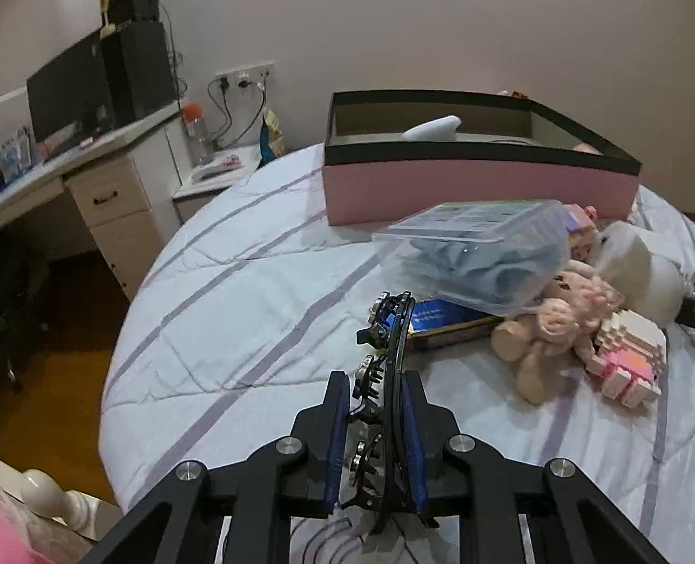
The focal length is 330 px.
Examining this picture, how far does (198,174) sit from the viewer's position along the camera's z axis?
1069mm

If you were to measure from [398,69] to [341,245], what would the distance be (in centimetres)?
123.2

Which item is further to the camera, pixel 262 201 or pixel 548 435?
pixel 262 201

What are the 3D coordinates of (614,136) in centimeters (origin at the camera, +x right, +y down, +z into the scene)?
(141.9, -81.6, 124.1)

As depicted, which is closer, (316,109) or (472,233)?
(472,233)

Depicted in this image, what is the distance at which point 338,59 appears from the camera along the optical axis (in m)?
1.080

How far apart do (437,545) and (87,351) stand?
5.052 ft

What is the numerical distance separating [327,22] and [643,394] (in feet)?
4.507

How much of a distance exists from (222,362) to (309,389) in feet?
0.150

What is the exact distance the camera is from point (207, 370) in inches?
5.69

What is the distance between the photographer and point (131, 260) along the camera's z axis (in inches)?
38.78

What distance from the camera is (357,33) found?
1.013 m

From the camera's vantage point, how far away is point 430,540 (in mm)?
82

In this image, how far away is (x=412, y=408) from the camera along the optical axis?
89 millimetres

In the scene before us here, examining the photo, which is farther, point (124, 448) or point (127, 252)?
point (127, 252)

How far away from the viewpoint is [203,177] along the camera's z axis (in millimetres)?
1065

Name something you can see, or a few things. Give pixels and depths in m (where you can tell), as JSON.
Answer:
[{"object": "clear plastic container", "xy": [476, 258]}, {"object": "beige plush", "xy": [546, 328], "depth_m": 0.106}, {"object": "monitor", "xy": [71, 90]}, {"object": "black toothed hair clip", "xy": [387, 361], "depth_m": 0.111}]

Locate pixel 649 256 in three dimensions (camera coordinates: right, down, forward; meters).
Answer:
(0.156, -0.016, 0.119)
